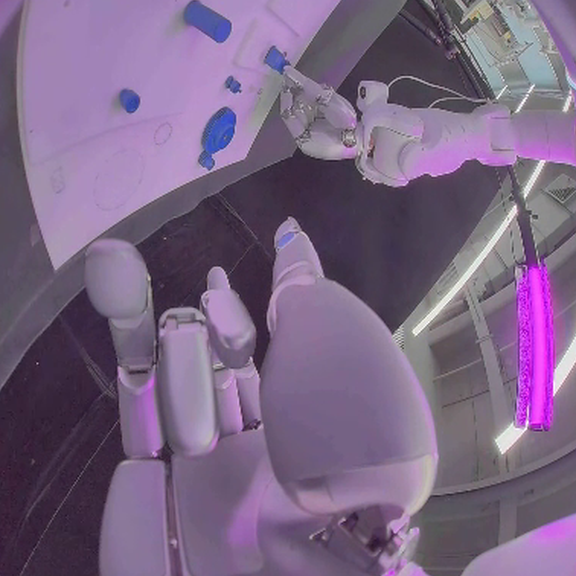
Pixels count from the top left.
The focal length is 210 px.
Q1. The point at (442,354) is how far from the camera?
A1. Approximately 96.6 inches.

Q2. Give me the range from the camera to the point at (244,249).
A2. It's roughly 40.2 inches from the lens.

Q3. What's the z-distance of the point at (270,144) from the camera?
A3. Its depth is about 20.6 inches.

